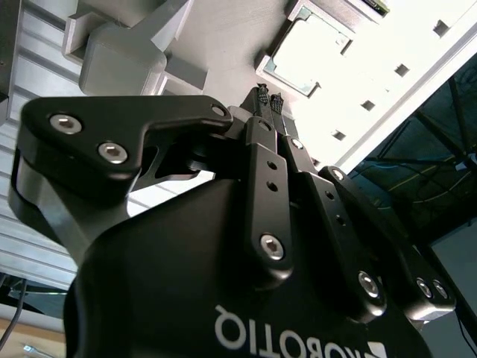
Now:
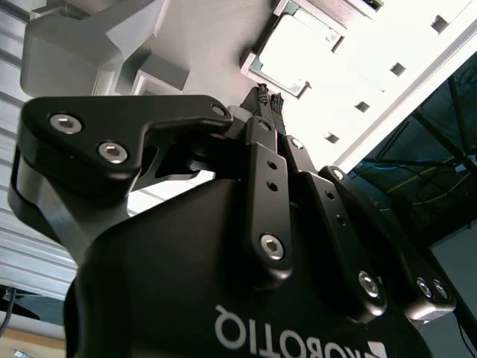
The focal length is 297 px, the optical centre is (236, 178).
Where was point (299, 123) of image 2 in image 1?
[309, 120]
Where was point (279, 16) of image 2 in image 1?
[292, 21]
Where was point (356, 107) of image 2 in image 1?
[362, 105]
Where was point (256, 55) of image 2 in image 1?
[271, 57]
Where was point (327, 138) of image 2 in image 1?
[334, 135]
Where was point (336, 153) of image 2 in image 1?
[341, 151]
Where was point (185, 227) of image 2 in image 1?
on the gripper
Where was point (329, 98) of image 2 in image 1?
[336, 97]
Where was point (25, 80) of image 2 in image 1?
[85, 80]
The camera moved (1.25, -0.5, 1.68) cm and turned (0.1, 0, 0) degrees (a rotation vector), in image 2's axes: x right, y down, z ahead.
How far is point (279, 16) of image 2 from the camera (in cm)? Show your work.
Match in image 1: (292, 21)
Lens distortion: small
Corrected for the turn = (292, 21) rotated by (-0.1, 0, 0) degrees = (292, 22)
Disparity in x = 292 - 279 = 13 px
Pixels from centre = 292 - 236 = 56 px
Depth = (focal length * move right - pixels from centre * move ahead) / disparity = (297 * 1.25 - 56 * 1.68) / 13 = (371.25 - 94.08) / 13 = 277.17 / 13 = 21.3 cm
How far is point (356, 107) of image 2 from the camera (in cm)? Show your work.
Match in image 1: (362, 105)
Lens distortion: small
Corrected for the turn = (362, 105) rotated by (-0.1, 0, 0) degrees = (362, 106)
Disparity in x = 362 - 356 = 6 px, too small to triangulate
Estimated depth ≈ 27.0 cm
